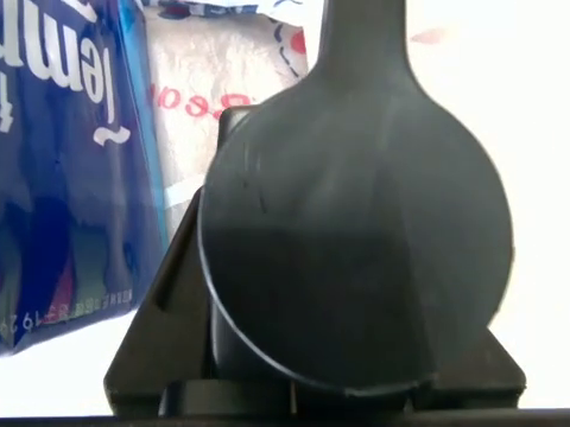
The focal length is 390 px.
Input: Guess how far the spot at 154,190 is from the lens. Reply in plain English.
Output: Estimated at 16.2 centimeters.
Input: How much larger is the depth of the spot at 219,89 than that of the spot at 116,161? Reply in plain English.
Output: Something like 6.8 centimeters.
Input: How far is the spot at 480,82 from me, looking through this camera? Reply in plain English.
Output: It's 16.4 centimeters away.
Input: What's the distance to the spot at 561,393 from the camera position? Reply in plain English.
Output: It's about 18.3 centimeters away.
